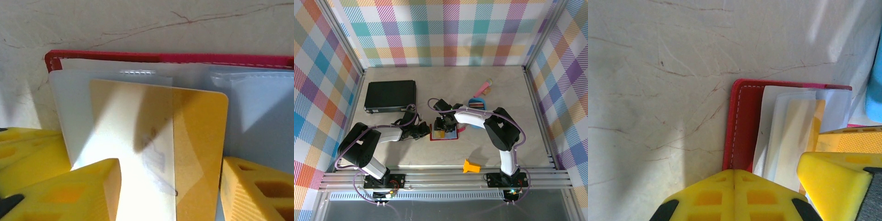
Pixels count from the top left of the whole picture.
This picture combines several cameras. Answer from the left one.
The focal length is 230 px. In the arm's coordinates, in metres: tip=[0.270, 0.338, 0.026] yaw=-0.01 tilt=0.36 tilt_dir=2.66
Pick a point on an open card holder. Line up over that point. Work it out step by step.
Open card holder: at (174, 57)
Spot straight below the gripper: (170, 168)
Error right in the image ≈ 0.001 m
Error up in the image ≈ 0.045 m
Image right, in the arm's axes = (cos(yaw), sin(yaw)) = (cos(-0.01), sin(-0.01)) = (1.000, -0.010)
Image up, in the arm's axes = (-sin(yaw), cos(yaw)) = (0.010, 1.000)
Move = error right * image right + error up * image up = 0.001 * (1.000, -0.010) + 0.045 * (0.010, 1.000) = (0.001, 0.045) m
New position = tip + move = (0.270, 0.338) + (0.001, 0.045) = (0.271, 0.383) m
Length of the move = sqrt(0.001^2 + 0.045^2) = 0.045 m
Lined up before the move (within 0.02 m)? 0.045 >= 0.02, so no
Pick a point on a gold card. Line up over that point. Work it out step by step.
Gold card: at (196, 130)
Spot straight below the gripper: (170, 168)
Error right in the image ≈ 0.012 m
Error up in the image ≈ 0.020 m
Image right, in the arm's axes = (cos(yaw), sin(yaw)) = (cos(-0.01), sin(-0.01)) = (1.000, -0.010)
Image up, in the arm's axes = (-sin(yaw), cos(yaw)) = (0.010, 1.000)
Move = error right * image right + error up * image up = 0.012 * (1.000, -0.010) + 0.020 * (0.010, 1.000) = (0.012, 0.020) m
New position = tip + move = (0.270, 0.338) + (0.012, 0.020) = (0.282, 0.358) m
Length of the move = sqrt(0.012^2 + 0.020^2) = 0.023 m
Lined up before the move (within 0.02 m)? 0.023 >= 0.02, so no
